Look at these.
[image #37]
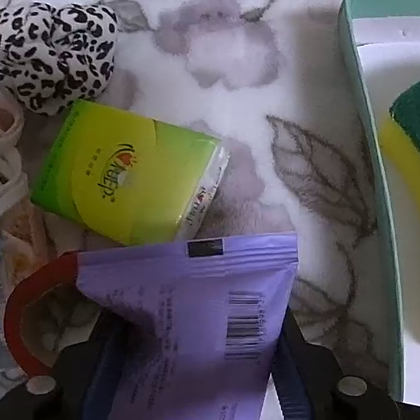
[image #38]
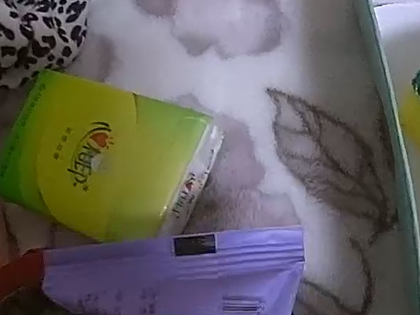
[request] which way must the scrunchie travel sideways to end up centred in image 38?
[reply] Right
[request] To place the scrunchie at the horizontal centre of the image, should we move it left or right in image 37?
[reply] Right
